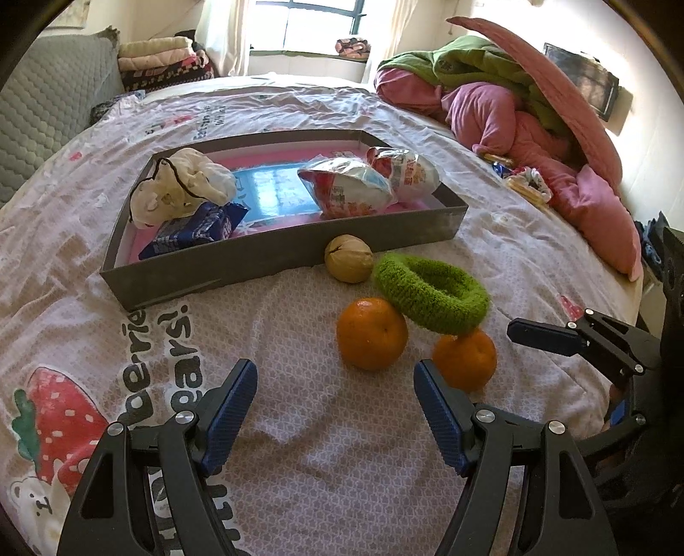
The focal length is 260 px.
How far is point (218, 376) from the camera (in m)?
0.122
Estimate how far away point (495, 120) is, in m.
0.469
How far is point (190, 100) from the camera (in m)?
0.521
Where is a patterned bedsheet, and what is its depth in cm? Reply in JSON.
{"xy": [128, 350], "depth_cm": 11.9}
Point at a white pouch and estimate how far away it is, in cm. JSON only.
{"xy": [182, 188], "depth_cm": 14.3}
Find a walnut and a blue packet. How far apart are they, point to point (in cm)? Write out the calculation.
Walnut: pixel (349, 258), depth ≈ 16.3 cm
Blue packet: pixel (195, 228), depth ≈ 15.2 cm
Difference across the image ≈ 10.3 cm
Depth difference = 16.3 - 15.2 = 1.1 cm
Straight-line distance = sqrt(difference across the image^2 + depth difference^2) = sqrt(10.3^2 + 1.1^2) = 10.4 cm
